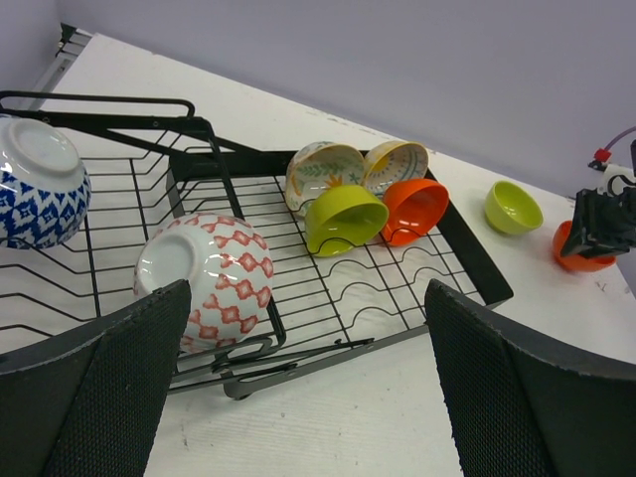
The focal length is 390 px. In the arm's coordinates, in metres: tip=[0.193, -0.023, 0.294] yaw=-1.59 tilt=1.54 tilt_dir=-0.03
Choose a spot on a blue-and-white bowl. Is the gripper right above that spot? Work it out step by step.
Blue-and-white bowl: at (45, 183)
Spot straight below the gripper: (198, 453)
Error right in the picture ≈ -0.157 m
Error up in the picture ≈ 0.132 m
Picture right, in the arm's axes = (cos(yaw), sin(yaw)) = (cos(-1.59), sin(-1.59)) = (-0.019, -1.000)
Picture up, in the arm's axes = (-sin(yaw), cos(yaw)) = (1.000, -0.019)
Move = error right × picture right + error up × picture up = -0.157 × (-0.019, -1.000) + 0.132 × (1.000, -0.019) = (0.135, 0.154) m
New position = tip + move = (0.193, -0.023) + (0.135, 0.154) = (0.328, 0.131) m
Distance to move = √(0.135² + 0.154²) = 0.205 m
Lined up (within 0.02 m)? 0.205 ≥ 0.02, so no
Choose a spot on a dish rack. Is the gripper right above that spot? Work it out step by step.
Dish rack: at (372, 290)
Spot straight below the gripper: (198, 453)
Error right in the picture ≈ 0.184 m
Error up in the picture ≈ 0.205 m
Picture right, in the arm's axes = (cos(yaw), sin(yaw)) = (cos(-1.59), sin(-1.59)) = (-0.019, -1.000)
Picture up, in the arm's axes = (-sin(yaw), cos(yaw)) = (1.000, -0.019)
Move = error right × picture right + error up × picture up = 0.184 × (-0.019, -1.000) + 0.205 × (1.000, -0.019) = (0.202, -0.188) m
New position = tip + move = (0.193, -0.023) + (0.202, -0.188) = (0.395, -0.211) m
Distance to move = √(0.202² + (-0.188)²) = 0.276 m
Lined up (within 0.02 m)? 0.276 ≥ 0.02, so no
